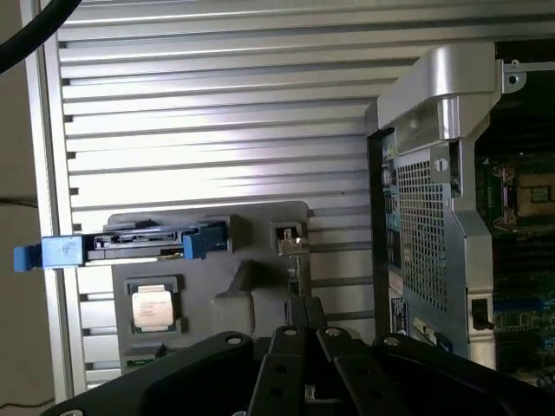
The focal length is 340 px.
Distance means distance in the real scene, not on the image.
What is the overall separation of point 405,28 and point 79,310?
48.2cm

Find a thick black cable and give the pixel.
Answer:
[35,35]

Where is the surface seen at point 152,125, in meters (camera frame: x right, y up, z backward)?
(-0.138, 0.096, -0.375)

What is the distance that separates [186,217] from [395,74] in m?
0.28

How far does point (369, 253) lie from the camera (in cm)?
38.3

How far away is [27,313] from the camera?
1.25 meters

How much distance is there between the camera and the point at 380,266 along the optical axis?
0.37 meters

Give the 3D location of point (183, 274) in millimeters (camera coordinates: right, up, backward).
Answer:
(-103, -69, -373)

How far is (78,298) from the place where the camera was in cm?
38.3

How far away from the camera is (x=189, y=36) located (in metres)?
0.37

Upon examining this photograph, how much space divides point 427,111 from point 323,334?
7.53 inches

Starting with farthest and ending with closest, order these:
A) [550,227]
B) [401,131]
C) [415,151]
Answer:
[550,227] → [401,131] → [415,151]

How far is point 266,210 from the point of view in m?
0.38

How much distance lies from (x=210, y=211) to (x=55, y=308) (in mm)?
207

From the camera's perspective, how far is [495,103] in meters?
0.21

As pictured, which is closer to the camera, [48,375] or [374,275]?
[374,275]

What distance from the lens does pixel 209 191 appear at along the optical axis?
37.8cm

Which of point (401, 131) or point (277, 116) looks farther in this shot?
point (277, 116)
